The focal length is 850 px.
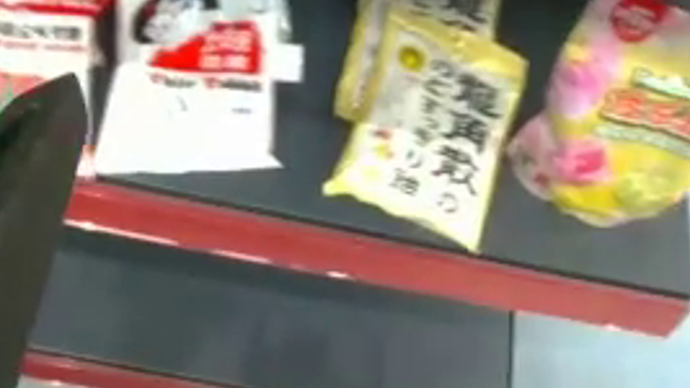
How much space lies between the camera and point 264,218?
26.17 inches

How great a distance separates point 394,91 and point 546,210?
0.17 m

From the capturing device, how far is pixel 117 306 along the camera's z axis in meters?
0.99

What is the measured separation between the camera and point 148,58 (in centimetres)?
65.0

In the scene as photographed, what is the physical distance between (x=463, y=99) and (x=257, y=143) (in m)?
0.18

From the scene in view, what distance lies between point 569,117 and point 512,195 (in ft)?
0.32

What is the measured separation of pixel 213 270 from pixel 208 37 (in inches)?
16.92

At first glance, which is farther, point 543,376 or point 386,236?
point 543,376

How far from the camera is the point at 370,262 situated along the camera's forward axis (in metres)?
0.70

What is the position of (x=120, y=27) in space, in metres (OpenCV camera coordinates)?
(-0.176, -0.131, 0.653)

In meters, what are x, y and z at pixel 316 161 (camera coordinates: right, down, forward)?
(-0.024, -0.027, 0.689)

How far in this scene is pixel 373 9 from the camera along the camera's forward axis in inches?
29.19

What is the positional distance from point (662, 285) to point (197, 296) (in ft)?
1.73

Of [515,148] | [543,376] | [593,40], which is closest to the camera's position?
[593,40]

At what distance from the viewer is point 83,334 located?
3.205ft

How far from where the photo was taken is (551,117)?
0.67m

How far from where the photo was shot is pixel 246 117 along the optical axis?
26.19 inches

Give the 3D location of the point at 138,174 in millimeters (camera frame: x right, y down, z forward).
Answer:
(-159, -16, 650)

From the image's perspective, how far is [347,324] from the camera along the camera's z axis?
1041mm

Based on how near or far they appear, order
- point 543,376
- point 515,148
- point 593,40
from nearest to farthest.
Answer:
point 593,40
point 515,148
point 543,376

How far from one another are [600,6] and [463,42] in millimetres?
167

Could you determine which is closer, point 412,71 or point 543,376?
point 412,71
